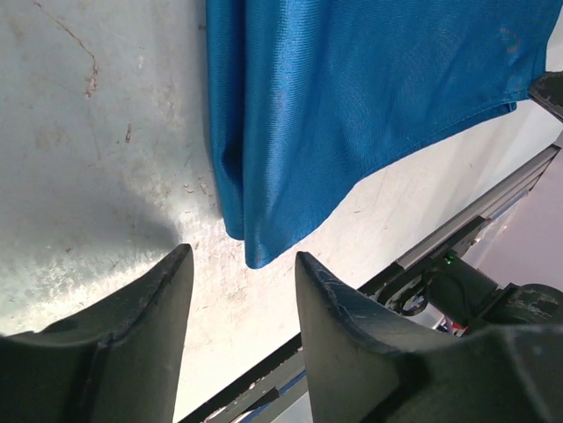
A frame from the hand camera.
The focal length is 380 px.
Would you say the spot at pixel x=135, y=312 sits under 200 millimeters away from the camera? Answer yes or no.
yes

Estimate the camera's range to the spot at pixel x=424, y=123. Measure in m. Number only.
0.223

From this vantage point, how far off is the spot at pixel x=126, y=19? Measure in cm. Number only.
8.9

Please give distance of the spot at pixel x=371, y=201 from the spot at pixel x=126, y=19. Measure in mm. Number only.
195

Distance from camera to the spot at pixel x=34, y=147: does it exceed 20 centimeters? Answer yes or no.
no

